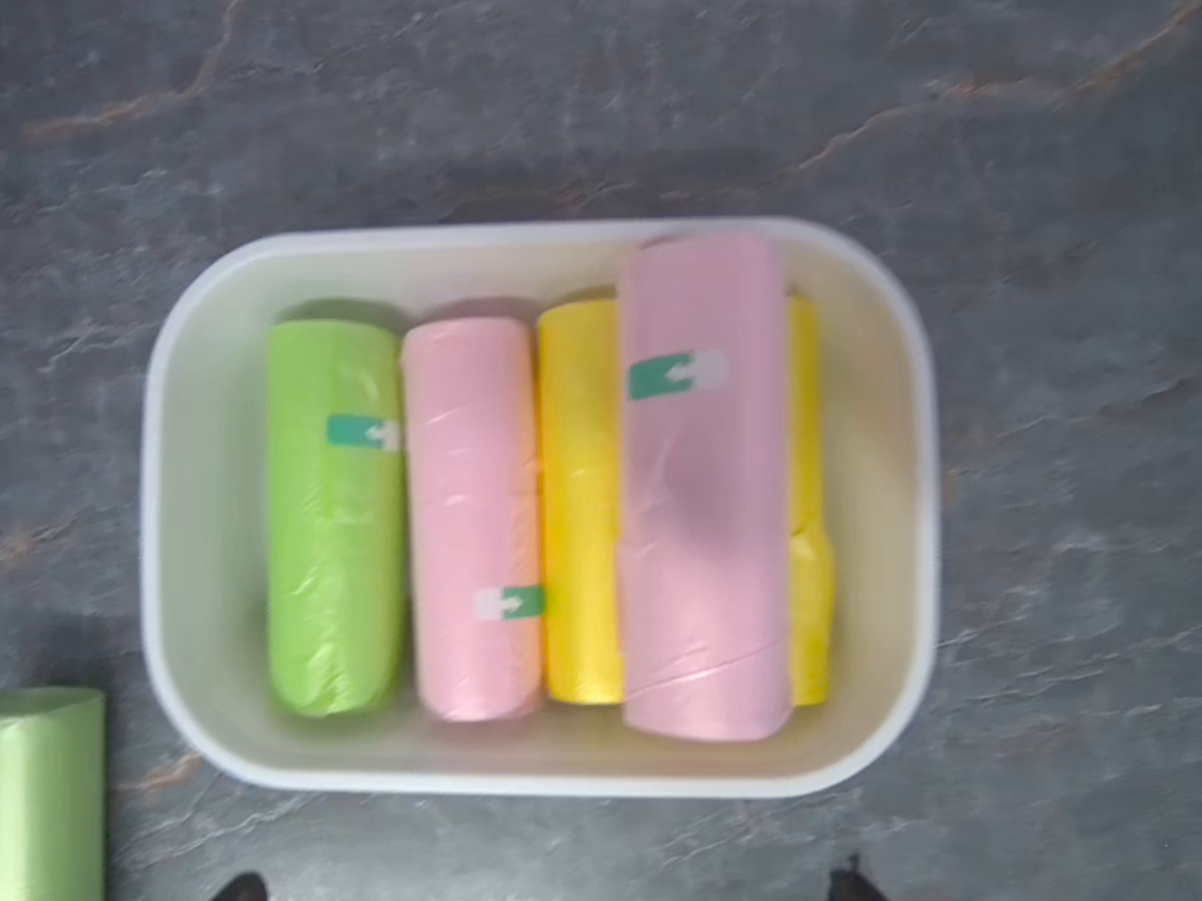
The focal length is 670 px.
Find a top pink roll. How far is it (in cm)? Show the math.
Position in the image: (706, 492)
Edges: (621, 486), (790, 485)
Apparent size = √((790 − 621)² + (486 − 485)²) = 169 px
True size ≈ 4.7 cm
Depth = focal length × true size / apparent size = 670 × 4.7 / 169 = 18.6 cm
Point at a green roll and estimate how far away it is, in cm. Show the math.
Position in the image: (335, 535)
Edges: (266, 517), (405, 517)
Apparent size = 405 − 266 = 139 px
True size ≈ 4.7 cm
Depth = focal length × true size / apparent size = 670 × 4.7 / 139 = 22.7 cm
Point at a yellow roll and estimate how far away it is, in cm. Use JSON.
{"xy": [576, 513], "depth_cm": 22.4}
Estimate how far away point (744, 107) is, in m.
0.274
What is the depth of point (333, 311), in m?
0.243
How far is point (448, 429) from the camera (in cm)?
23.0
